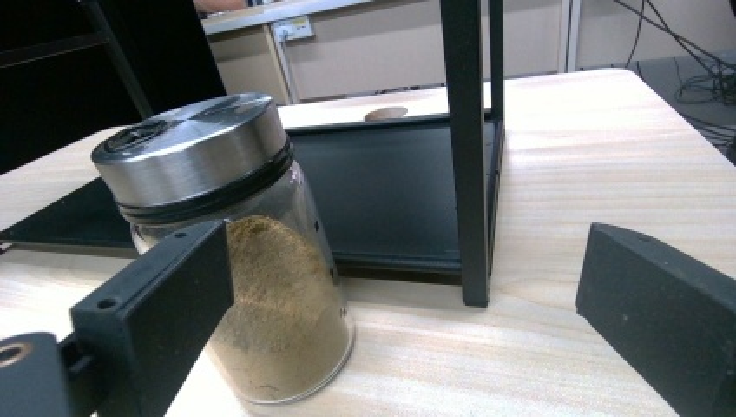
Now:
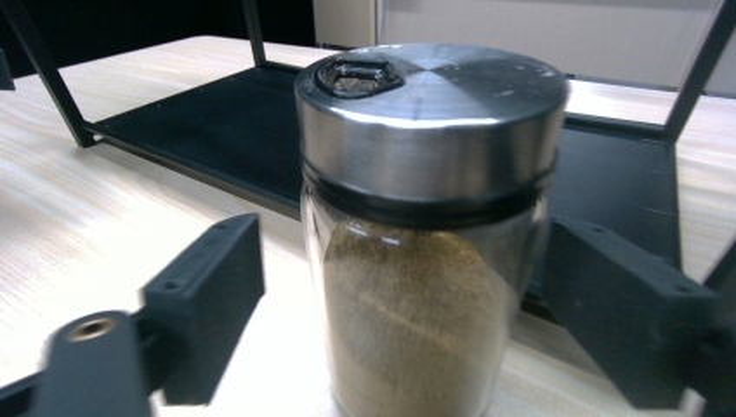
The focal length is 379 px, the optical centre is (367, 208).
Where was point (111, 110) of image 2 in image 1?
[16, 218]
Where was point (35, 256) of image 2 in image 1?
out of view
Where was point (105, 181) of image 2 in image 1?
[15, 282]
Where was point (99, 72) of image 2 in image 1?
[0, 187]
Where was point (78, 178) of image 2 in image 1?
out of view
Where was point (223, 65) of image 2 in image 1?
hidden
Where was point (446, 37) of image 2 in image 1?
[351, 75]
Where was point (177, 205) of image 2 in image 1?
[94, 282]
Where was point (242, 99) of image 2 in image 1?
hidden
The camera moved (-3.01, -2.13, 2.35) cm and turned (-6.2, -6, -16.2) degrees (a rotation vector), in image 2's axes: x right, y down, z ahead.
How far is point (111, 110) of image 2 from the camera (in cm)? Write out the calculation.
Match in image 1: (16, 218)
Lens distortion: small
Corrected for the turn = (16, 218) rotated by (6.2, 6, 16.2) degrees = (94, 92)
Disparity in y = 92 - 110 = -18 px
Pixels from centre = 92 - 208 = -116 px
Depth = (focal length · move down - pixels from centre · move ahead) / disparity = (379 · (-2.13) - (-116) · 2.35) / (-18) = (-807.27 - (-272.6)) / (-18) = -534.67 / (-18) = 29.7 cm
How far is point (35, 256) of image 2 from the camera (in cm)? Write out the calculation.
Match in image 1: out of view, so can't triangulate
Estimated depth ≈ 16.4 cm
